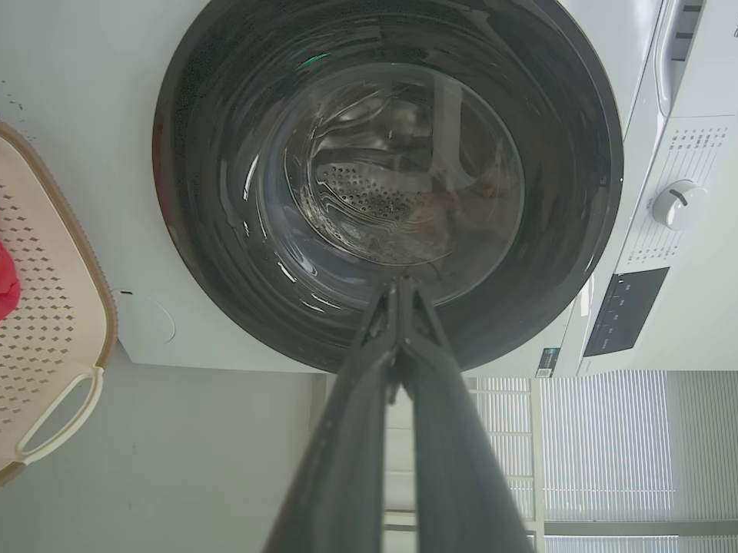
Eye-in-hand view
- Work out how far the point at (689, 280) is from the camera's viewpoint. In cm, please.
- I'd say 49.5 cm.
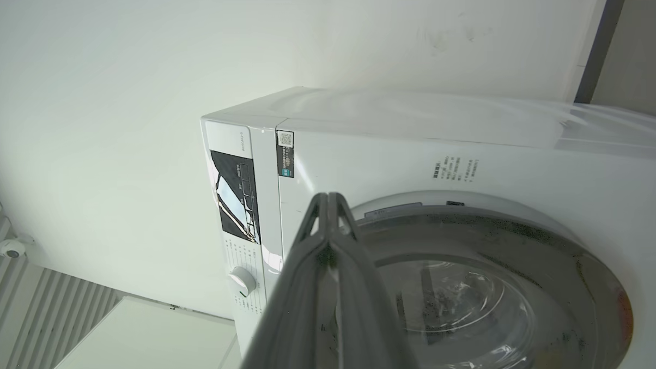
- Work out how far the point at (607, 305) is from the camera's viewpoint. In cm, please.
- I'd say 31.5 cm.
